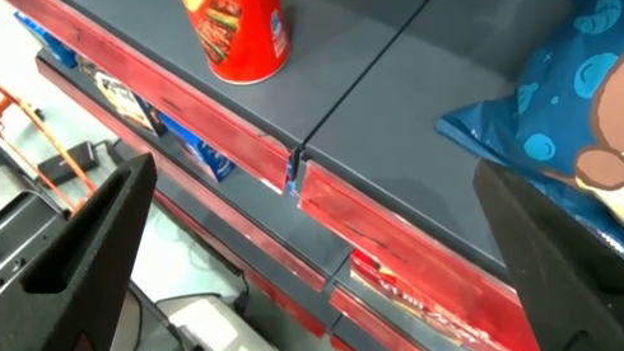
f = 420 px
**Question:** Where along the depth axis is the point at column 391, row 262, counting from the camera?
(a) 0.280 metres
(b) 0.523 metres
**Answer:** (a) 0.280 metres

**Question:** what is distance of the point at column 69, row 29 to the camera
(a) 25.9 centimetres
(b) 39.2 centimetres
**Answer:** (b) 39.2 centimetres

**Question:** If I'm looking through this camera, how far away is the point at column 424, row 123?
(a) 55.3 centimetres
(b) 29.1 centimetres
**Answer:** (b) 29.1 centimetres

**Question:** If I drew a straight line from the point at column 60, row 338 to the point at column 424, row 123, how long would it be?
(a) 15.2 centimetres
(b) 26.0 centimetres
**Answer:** (b) 26.0 centimetres

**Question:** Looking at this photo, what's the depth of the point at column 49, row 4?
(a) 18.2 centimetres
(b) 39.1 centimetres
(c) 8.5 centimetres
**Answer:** (b) 39.1 centimetres

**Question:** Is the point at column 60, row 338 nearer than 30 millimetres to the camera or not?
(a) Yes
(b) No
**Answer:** (b) No

